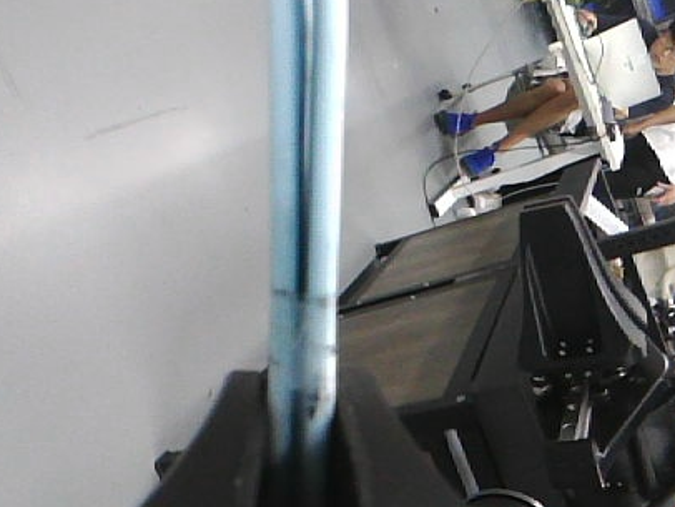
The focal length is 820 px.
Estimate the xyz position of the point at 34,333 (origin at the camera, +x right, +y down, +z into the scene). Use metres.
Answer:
(-0.515, 0.136, 1.385)

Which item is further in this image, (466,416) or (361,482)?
(466,416)

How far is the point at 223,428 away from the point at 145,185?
173.6 cm

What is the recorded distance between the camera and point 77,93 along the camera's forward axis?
167.0 cm

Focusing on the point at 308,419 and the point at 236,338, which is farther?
the point at 236,338

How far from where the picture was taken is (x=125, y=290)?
5.314 ft

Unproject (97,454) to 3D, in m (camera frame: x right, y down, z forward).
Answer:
(-0.418, 0.350, 1.434)

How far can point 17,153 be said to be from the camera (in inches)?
57.87

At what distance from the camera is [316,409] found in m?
0.105

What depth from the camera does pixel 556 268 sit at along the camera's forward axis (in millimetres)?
378

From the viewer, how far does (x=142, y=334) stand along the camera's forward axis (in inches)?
63.86

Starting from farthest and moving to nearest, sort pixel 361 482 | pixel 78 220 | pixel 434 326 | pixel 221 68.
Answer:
pixel 221 68 → pixel 434 326 → pixel 78 220 → pixel 361 482

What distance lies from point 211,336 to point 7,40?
0.746m

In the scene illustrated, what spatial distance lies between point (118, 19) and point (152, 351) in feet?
2.591

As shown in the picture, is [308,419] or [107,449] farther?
[107,449]

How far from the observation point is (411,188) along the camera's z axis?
10.816 ft

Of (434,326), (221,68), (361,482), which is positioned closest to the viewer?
(361,482)

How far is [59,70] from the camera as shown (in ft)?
5.372

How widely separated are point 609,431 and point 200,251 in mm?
1572

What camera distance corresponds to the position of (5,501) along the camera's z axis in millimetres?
1245

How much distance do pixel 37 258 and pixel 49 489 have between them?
39.3 centimetres

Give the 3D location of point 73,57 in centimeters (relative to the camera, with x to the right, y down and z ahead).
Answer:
(-55.3, -41.2, 169.4)

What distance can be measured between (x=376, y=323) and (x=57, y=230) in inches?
31.44
